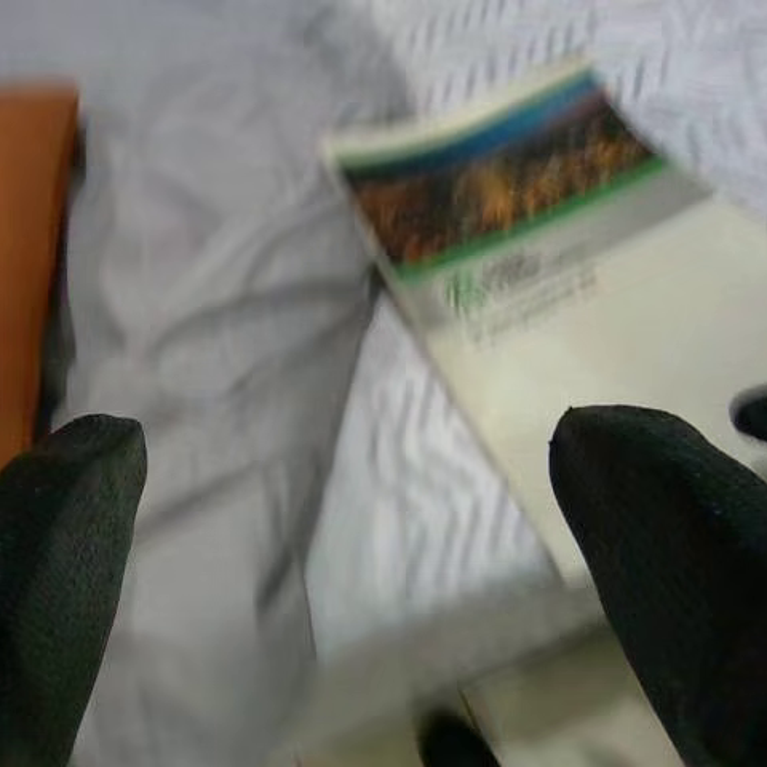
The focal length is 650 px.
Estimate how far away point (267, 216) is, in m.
0.339
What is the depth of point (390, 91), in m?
0.423
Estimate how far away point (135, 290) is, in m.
0.379
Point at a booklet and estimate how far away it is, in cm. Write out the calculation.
Pixel: (561, 270)
Edges: (443, 380), (756, 224)
Size in the image = sqrt((756 - 443)^2 + (380 - 224)^2) = 350 px
Physical size: about 20.2 cm
Distance = focal length * physical size / size in the image = 650 * 20.2 / 350 = 37.5 cm
